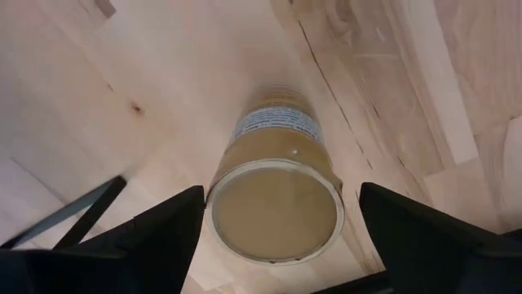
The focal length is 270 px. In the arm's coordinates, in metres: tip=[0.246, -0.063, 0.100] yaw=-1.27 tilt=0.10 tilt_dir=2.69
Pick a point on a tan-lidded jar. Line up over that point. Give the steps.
Tan-lidded jar: at (276, 216)
Going straight down, the gripper lands at: (287, 195)
Gap right in the image ≈ -0.005 m
Gap up in the image ≈ -0.010 m
Image right, in the arm's axes = (cos(yaw), sin(yaw)) = (cos(-1.27), sin(-1.27)) = (0.296, -0.955)
Image up, in the arm's axes = (-sin(yaw), cos(yaw)) = (0.955, 0.296)
Move = gap right × image right + gap up × image up = -0.005 × (0.296, -0.955) + (-0.010) × (0.955, 0.296) = (-0.011, 0.002) m
Goal = tip + move = (0.246, -0.063) + (-0.011, 0.002) = (0.235, -0.061) m
Length of the move = √((-0.011)² + 0.002²) = 0.011 m
Already lined up (within 0.02 m)? 0.011 < 0.02, so yes
